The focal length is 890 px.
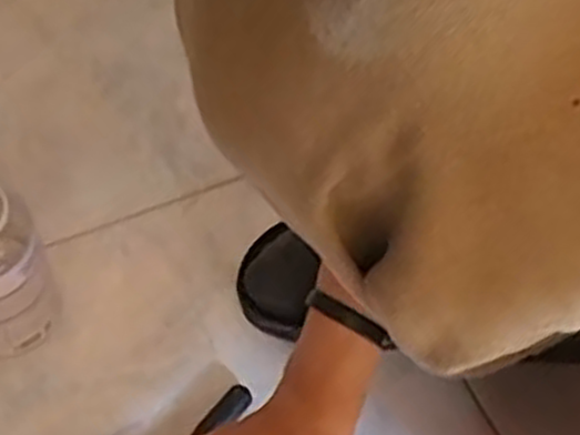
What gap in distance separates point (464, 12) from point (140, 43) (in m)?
0.613

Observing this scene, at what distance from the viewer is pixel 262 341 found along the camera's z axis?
0.606m

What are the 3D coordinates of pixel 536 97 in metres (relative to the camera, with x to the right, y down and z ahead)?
(0.043, -0.021, 0.157)

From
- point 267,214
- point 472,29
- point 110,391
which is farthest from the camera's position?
point 267,214

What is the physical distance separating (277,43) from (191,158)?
1.713ft

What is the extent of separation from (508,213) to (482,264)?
0.016 meters

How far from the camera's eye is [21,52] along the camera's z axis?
731 mm

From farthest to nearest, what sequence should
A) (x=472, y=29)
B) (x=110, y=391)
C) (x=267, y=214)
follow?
(x=267, y=214), (x=110, y=391), (x=472, y=29)

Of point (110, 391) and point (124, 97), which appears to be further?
point (124, 97)

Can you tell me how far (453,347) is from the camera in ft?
0.701

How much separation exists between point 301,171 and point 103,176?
0.513 m

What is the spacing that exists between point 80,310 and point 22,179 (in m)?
0.124

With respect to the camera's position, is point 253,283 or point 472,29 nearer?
point 472,29

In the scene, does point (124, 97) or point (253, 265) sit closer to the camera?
point (253, 265)

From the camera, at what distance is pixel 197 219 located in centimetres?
66.3

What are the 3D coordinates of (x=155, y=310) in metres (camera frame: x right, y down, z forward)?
(-0.094, 0.065, 0.618)

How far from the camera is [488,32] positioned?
0.495ft

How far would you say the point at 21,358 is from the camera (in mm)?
591

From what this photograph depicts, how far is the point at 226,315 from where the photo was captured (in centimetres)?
61.7

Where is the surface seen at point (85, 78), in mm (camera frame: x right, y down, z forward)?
(-164, -110, 723)

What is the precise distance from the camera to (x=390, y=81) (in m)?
0.160

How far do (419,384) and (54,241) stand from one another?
0.276 metres

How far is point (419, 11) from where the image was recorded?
152 millimetres
